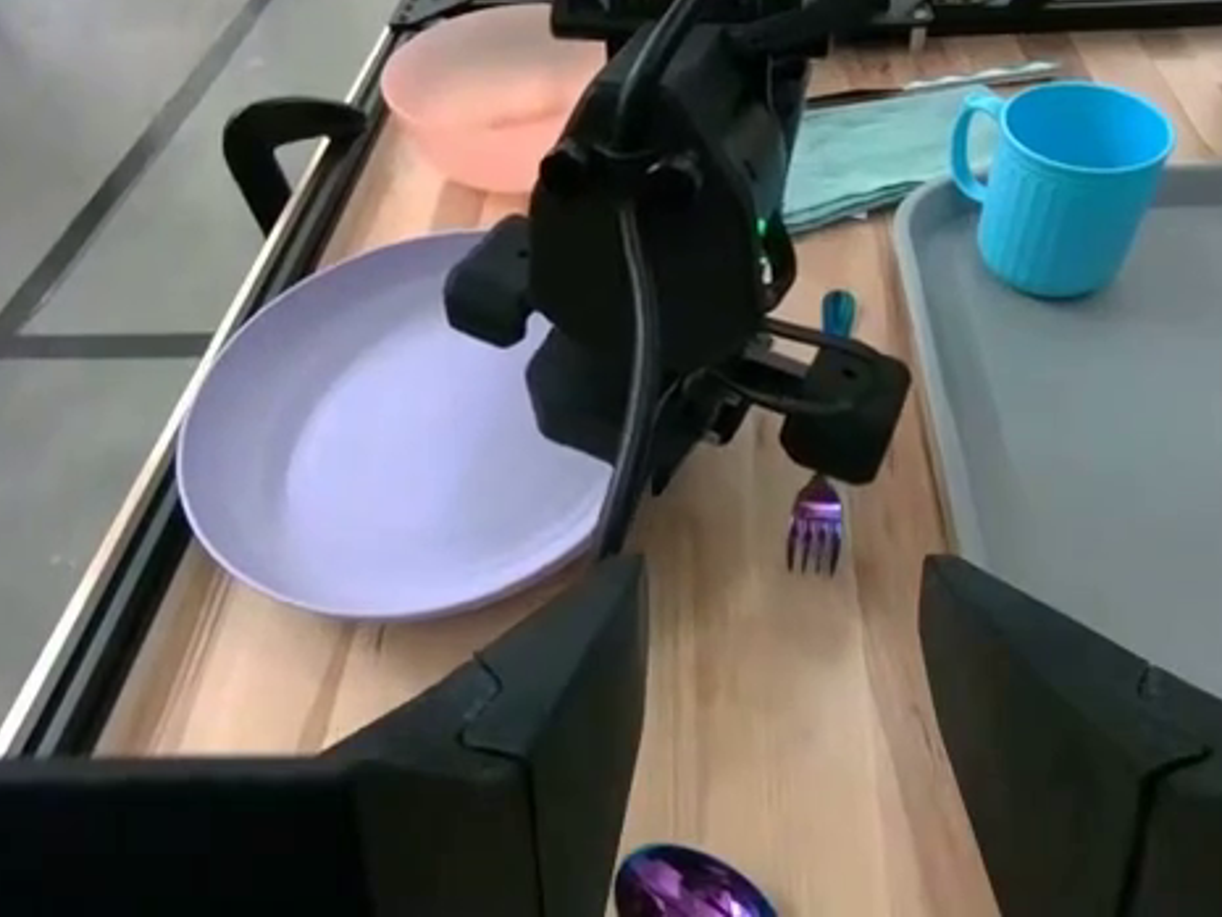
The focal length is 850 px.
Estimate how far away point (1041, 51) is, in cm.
68.3
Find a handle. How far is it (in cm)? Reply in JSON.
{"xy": [285, 119], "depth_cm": 59.1}
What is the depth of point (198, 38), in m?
2.73
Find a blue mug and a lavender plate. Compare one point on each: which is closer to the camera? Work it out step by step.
Blue mug: at (1086, 143), depth ≈ 47.4 cm
Lavender plate: at (384, 497), depth ≈ 41.9 cm
Compare the depths: 41.9 < 47.4
Answer: lavender plate
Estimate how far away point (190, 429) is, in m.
0.41
